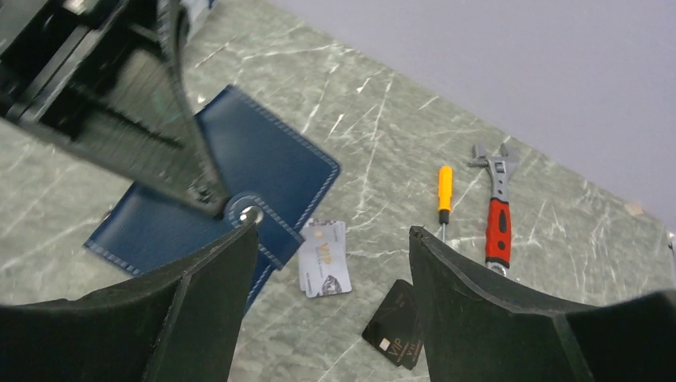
Operator: To widen the gap between the wallet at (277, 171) and the black card at (391, 333) by moving only the wallet, should it be shoved right or left in the image?
[1] left [2] right
Robot: [1] left
Operator: If this image were projected onto a thin translucent screen, which side of the wallet would the black card at (391, 333) seem to be on, right or left, to someone standing behind the screen?
[1] right [2] left
Robot: [2] left
Operator: Would a stick that only spans the distance from the camera to the wallet be long enough to touch the white card at (322, 262) from the camera?
[1] no [2] yes
Robot: [1] no
Operator: A caption banner slides in from one edge of the photo. From which edge, bottom or top, must it come to cover the black card at (391, 333) before the white card at (322, 262)?
[1] bottom [2] top
Robot: [1] bottom
Operator: If the items were listed from top to bottom as they appear in the image, would the black card at (391, 333) come after the wallet?
[1] yes [2] no
Robot: [1] yes
